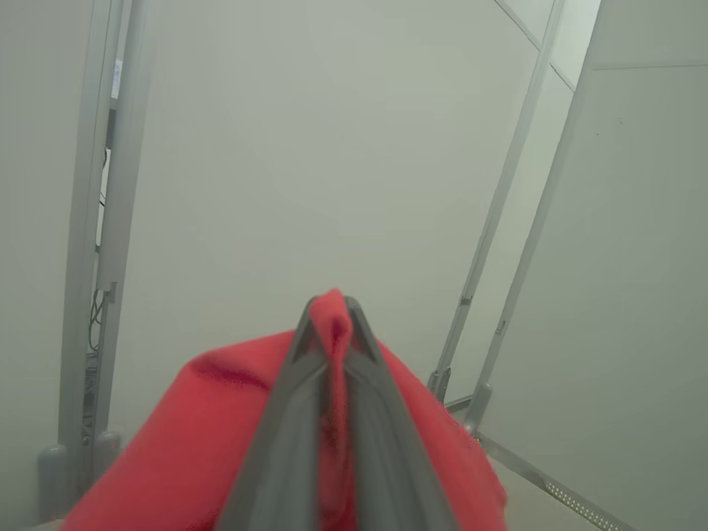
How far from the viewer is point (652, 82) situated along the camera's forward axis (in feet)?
2.62

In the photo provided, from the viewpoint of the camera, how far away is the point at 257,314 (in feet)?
2.23

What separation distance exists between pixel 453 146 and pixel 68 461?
3.256 feet

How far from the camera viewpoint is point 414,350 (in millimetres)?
1083

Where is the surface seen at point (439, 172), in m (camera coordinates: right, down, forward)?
(0.206, -0.227, 0.900)

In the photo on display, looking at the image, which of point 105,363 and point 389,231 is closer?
point 105,363

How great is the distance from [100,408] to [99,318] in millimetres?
157

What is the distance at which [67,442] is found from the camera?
51.3 cm

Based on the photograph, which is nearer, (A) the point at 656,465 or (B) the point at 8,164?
(B) the point at 8,164

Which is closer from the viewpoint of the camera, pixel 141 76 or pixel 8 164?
pixel 8 164

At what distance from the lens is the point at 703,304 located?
72.1cm

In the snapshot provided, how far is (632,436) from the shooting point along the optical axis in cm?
79.0

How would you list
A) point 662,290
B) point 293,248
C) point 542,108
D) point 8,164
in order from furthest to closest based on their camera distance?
1. point 542,108
2. point 662,290
3. point 293,248
4. point 8,164

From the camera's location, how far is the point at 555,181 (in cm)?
93.3

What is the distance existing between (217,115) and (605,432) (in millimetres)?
1038

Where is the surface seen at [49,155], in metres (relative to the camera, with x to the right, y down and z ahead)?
(-0.365, -0.132, 0.413)

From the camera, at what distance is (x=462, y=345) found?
118.6 centimetres

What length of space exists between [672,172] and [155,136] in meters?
0.98

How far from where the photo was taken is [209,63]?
1.649 feet

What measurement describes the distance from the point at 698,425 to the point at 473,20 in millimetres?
971

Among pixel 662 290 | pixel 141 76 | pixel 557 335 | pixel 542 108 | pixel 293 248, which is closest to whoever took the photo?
pixel 141 76

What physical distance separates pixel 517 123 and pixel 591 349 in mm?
640

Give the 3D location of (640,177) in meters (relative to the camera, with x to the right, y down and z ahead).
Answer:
(0.630, -0.194, 0.811)
